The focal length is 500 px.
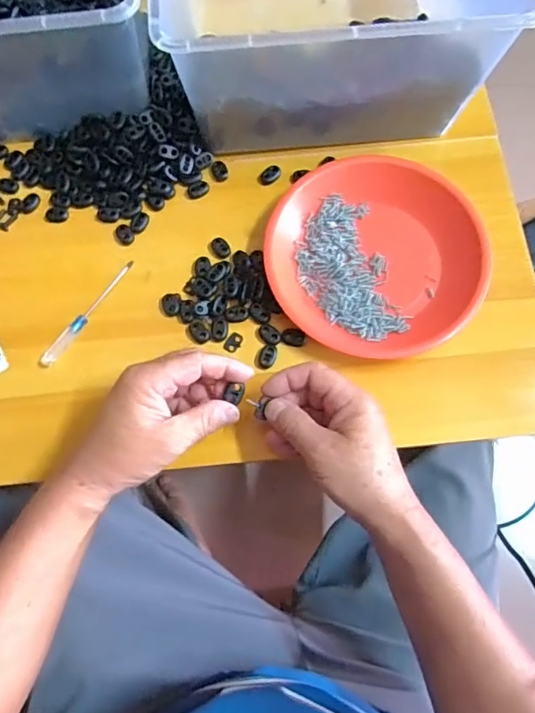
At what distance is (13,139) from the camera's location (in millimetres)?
513

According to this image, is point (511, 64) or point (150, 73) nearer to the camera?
point (150, 73)

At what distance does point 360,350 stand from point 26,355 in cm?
30.1

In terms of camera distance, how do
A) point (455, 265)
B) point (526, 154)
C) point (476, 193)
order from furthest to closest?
point (526, 154)
point (476, 193)
point (455, 265)

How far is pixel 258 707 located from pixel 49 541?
189 millimetres

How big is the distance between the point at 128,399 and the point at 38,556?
120mm

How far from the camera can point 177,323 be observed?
1.504 feet

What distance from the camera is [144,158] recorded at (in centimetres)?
48.5

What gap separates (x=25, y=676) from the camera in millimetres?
340

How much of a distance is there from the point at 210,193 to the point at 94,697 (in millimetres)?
459

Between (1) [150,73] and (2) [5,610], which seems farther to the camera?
(1) [150,73]

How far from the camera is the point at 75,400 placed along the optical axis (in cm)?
43.1

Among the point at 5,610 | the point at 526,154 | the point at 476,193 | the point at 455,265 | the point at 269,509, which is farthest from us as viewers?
the point at 526,154

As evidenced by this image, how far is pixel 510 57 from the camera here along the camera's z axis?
3.754 feet

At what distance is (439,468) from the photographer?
1.779 feet

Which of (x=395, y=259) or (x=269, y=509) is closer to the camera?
(x=395, y=259)

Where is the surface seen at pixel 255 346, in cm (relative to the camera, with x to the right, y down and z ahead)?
(-1.1, -0.9, 45.1)

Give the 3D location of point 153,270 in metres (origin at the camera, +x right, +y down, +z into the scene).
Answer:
(-0.108, -0.082, 0.476)

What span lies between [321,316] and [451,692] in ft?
0.944

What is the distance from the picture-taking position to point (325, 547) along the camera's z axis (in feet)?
1.822

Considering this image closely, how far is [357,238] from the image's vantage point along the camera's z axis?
1.548ft

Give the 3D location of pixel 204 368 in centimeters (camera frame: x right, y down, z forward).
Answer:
(-4.7, 0.9, 36.8)

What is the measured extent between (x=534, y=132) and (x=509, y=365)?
3.040 ft
